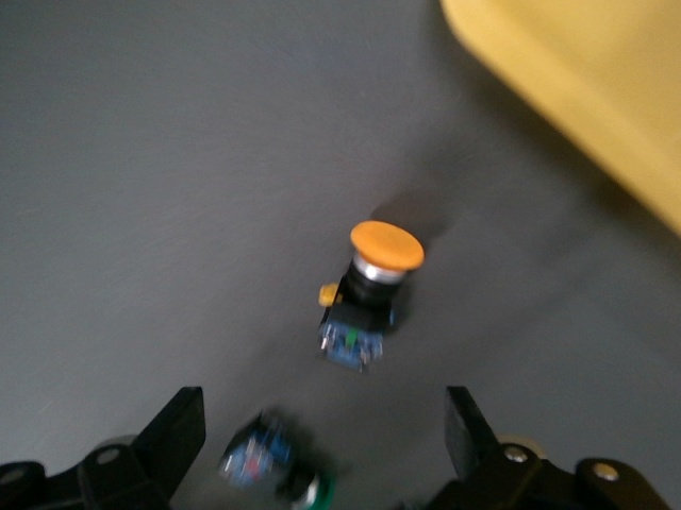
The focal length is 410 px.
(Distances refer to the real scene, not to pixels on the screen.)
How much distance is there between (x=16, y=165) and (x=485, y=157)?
266mm

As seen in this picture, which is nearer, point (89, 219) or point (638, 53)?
point (638, 53)

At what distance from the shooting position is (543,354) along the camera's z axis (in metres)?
0.250

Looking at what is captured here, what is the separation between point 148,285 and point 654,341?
0.310m

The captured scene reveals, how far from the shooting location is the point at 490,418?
0.274 metres

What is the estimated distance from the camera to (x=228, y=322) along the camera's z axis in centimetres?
26.7

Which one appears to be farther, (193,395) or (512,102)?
(512,102)

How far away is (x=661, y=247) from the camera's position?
0.217m

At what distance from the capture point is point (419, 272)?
23.9cm

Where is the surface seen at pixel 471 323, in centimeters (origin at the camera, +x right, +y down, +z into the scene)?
(7.8, 4.0, 24.8)

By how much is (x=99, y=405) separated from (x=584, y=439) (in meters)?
0.348

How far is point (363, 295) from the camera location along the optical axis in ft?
0.737

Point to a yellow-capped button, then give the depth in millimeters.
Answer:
[367,292], 223 millimeters

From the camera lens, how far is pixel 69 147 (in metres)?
0.232

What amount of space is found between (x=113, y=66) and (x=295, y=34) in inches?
3.85

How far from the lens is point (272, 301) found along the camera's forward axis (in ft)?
0.844

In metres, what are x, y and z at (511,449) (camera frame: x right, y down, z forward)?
(0.043, 0.050, 0.105)

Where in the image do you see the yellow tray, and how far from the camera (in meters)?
[596, 96], 0.164 meters
